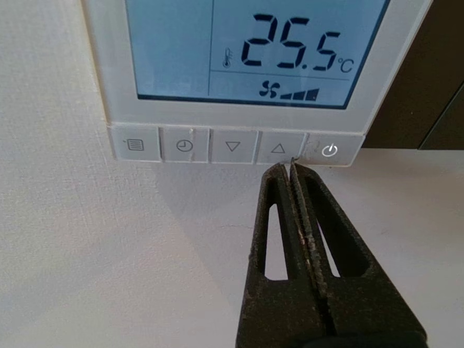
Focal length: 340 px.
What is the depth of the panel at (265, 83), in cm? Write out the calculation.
True span ≈ 7.8 cm
Edges: (99, 83), (391, 83)
Span in the image = 391 − 99 = 292 px
Depth = focal length × true span ÷ span in the image = 340 × 7.8 ÷ 292 = 9.1 cm
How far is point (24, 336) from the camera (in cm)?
24.8
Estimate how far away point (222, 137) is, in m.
0.103
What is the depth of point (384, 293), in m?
0.079
